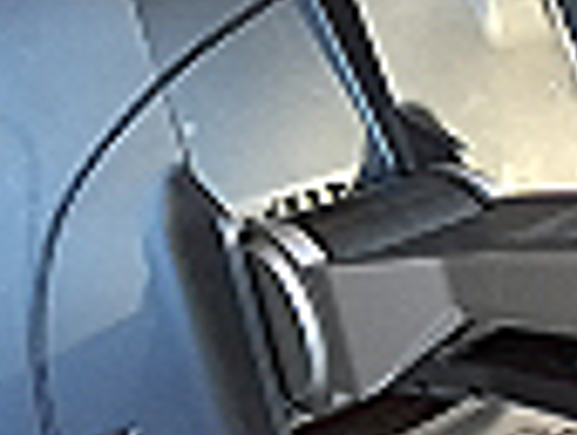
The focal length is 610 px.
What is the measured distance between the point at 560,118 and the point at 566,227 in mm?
313

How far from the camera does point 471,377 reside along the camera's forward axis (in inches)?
11.61

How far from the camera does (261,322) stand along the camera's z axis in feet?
1.283

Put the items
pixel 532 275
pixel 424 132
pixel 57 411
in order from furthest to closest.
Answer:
pixel 424 132, pixel 57 411, pixel 532 275

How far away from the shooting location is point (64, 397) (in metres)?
0.365

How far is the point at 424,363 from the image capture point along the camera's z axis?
31.4cm

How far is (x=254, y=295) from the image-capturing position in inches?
15.33

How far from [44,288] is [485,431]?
0.349 meters

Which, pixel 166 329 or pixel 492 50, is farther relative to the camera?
pixel 492 50

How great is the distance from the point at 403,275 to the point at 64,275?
0.213 m

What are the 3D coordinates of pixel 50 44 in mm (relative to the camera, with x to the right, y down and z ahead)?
(-163, -119, 399)

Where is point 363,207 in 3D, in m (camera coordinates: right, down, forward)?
(0.047, -0.007, 0.399)

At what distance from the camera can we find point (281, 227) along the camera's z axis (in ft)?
1.253

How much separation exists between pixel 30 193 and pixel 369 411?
0.295m

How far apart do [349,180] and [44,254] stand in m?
0.255

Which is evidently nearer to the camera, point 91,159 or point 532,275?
point 532,275

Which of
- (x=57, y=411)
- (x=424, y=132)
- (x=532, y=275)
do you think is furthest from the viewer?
(x=424, y=132)

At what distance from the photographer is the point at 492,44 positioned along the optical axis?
0.580 m

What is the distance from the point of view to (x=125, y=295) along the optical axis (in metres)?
0.393

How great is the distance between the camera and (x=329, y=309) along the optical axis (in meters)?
0.341

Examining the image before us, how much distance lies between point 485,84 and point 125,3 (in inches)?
12.82

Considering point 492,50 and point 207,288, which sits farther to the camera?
point 492,50

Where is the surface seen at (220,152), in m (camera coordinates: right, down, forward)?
(-0.053, -0.050, 0.468)
